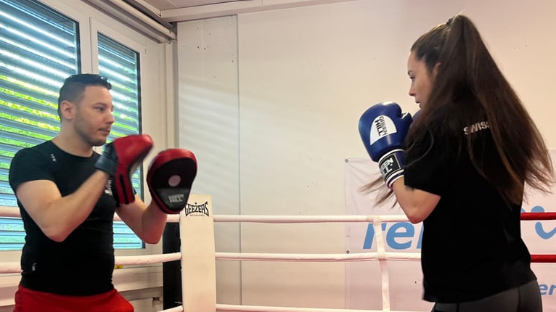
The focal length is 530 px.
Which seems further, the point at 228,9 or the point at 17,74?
the point at 228,9

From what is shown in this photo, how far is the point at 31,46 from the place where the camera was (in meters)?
2.52

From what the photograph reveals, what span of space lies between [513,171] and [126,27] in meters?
2.81

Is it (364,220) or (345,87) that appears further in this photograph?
(345,87)

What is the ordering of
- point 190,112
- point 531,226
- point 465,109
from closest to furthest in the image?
point 465,109, point 531,226, point 190,112

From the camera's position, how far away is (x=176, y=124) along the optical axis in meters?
3.66

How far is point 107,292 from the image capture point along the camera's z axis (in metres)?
1.34

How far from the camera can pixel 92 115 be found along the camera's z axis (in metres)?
1.41

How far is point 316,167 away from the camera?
3.28 meters

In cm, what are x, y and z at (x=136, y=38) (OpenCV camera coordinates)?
(-92, -76, 344)

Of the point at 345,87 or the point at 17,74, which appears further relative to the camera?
the point at 345,87

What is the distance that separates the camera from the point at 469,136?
3.51 feet

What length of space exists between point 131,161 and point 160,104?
2.39m

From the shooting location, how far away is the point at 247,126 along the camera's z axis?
3405 millimetres

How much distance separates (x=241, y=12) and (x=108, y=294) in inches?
98.2

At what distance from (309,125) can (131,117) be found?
3.74 ft

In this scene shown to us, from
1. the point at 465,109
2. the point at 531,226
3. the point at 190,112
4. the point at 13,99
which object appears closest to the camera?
the point at 465,109

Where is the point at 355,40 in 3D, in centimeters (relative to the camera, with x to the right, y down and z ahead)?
(48, -71, 328)

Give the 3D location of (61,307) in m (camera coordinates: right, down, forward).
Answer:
(-0.51, 0.36, 1.23)

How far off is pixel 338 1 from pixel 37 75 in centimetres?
181

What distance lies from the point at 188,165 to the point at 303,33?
83.8 inches

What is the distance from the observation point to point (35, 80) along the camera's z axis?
2508mm

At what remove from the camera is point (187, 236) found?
275 cm
